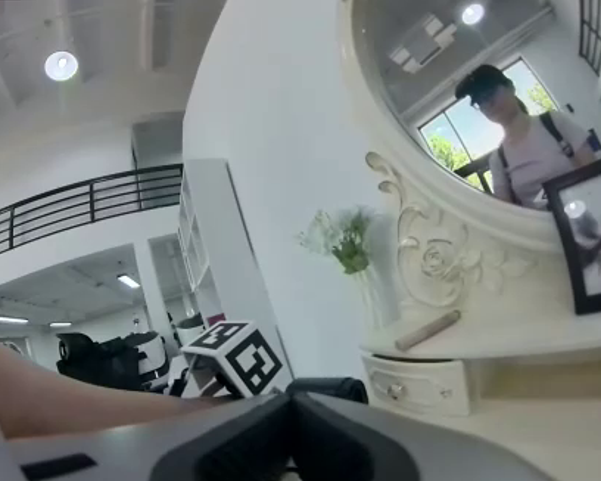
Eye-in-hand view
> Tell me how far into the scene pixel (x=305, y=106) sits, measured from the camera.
0.608m
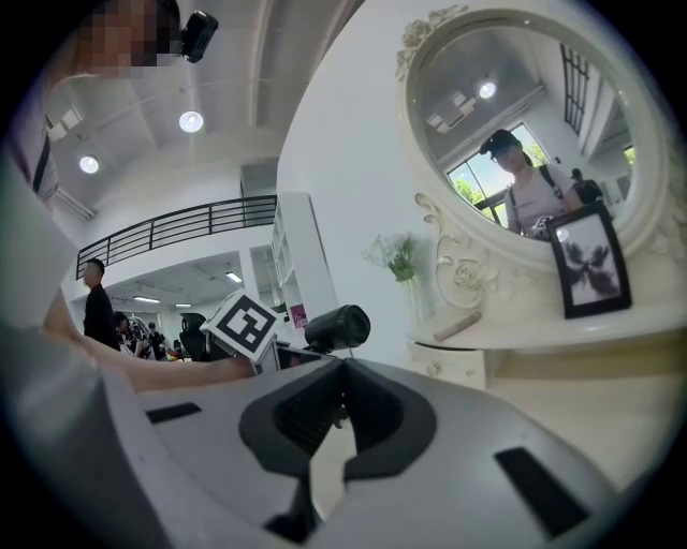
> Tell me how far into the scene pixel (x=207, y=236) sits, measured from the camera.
2.839m
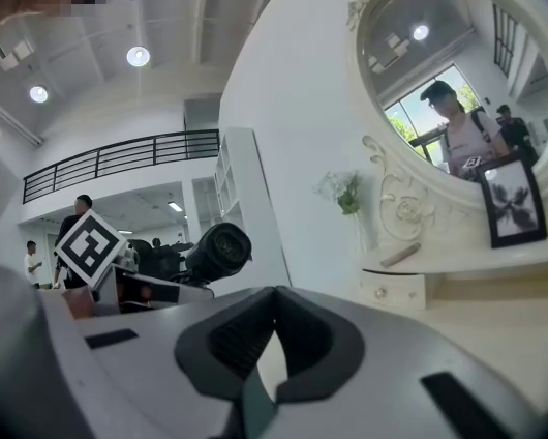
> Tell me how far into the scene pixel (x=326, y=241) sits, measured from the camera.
0.718m
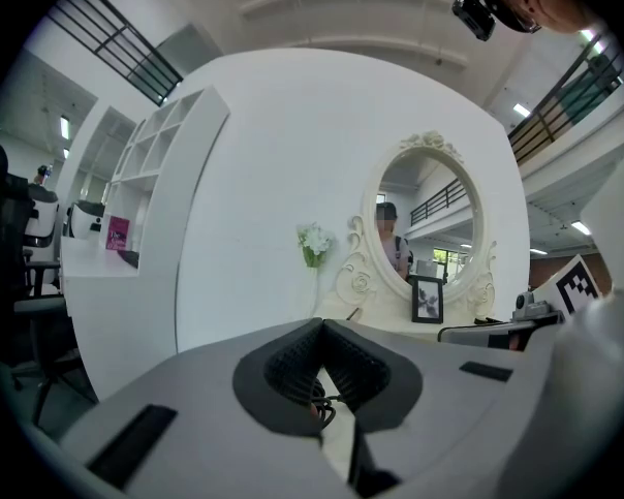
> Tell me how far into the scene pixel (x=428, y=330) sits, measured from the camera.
0.367m
